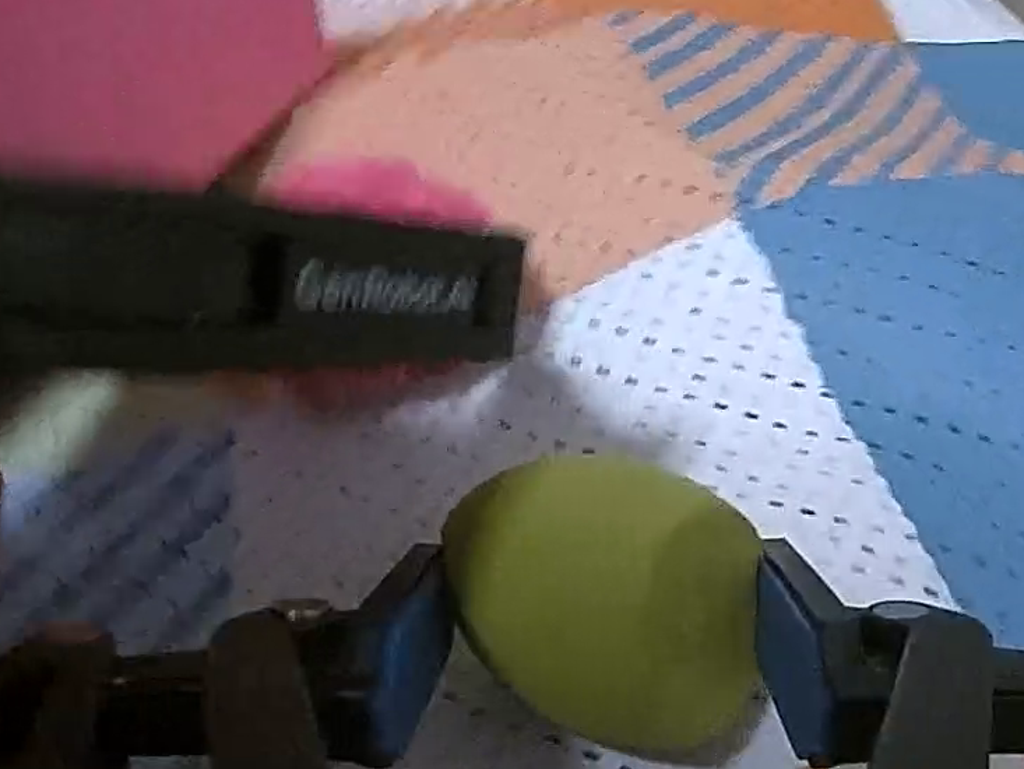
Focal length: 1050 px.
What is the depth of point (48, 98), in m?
0.222
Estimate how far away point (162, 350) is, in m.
0.101
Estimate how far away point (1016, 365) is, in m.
0.204
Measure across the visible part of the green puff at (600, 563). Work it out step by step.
Actual span ≈ 3.7 cm
Edge pixels: (597, 741), (603, 456)
Span in pixels = √((603 − 597)² + (741 − 456)²) = 285 px
